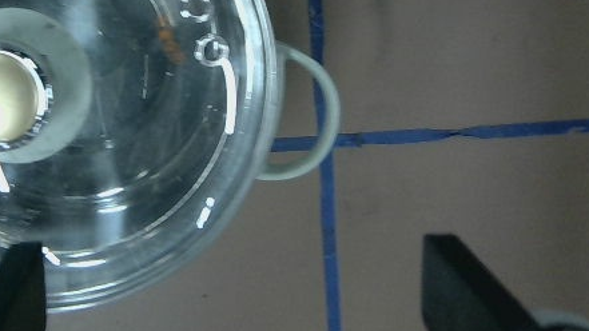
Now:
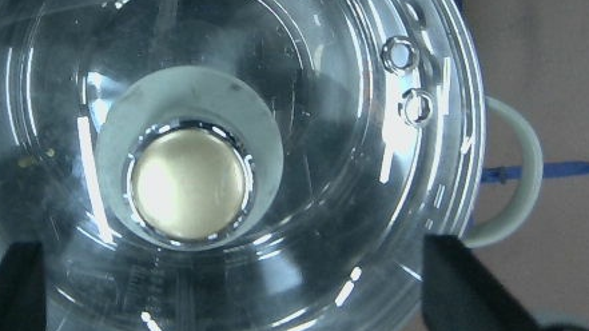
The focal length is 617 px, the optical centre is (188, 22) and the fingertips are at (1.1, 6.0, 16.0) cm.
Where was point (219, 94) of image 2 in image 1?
[36, 30]
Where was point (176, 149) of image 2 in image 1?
out of view
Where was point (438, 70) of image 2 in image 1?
[237, 21]
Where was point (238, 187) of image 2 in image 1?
[34, 101]
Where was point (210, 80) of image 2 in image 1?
[30, 19]
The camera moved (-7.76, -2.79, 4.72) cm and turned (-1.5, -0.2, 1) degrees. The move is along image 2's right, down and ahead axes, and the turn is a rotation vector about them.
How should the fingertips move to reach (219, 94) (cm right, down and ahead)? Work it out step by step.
Same point in image 1: (36, 30)
Lens distortion: small
Without the rotation = (36, 30) rotated by (1.5, 0.2, -1) degrees = (38, 16)
Parallax in x = 38 - 219 = -181 px
Pixels from centre = 38 - 188 = -150 px
Depth = (focal length * move right - pixels from centre * move ahead) / parallax = (617 * (-7.76) - (-150) * 4.72) / (-181) = (-4787.92 - (-708)) / (-181) = -4079.92 / (-181) = 22.5 cm
Right of the camera = (x - centre x) * depth / focal length = (219 - 188) * 22.5 / 617 = 1.1 cm
Down from the camera = (y - centre y) * depth / focal length = (94 - 22) * 22.5 / 617 = 2.6 cm
From the fingertips = (right, down, depth) - fingertips = (1.1, 2.6, 22.5) - (1.1, 6.0, 16.0) = (0.0, -3.4, 6.5) cm
Between the fingers? no
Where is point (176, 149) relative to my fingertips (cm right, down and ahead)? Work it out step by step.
Same point in image 1: out of view, so can't triangulate
Depth by eye ≈ 20.2 cm
Right of the camera = (x - centre x) * depth / focal length = (176 - 188) * 20.2 / 617 = -0.4 cm
Down from the camera = (y - centre y) * depth / focal length = (149 - 22) * 20.2 / 617 = 4.2 cm
From the fingertips = (right, down, depth) - fingertips = (-0.4, 4.2, 20.2) - (1.1, 6.0, 16.0) = (-1.5, -1.8, 4.2) cm
Between the fingers? no
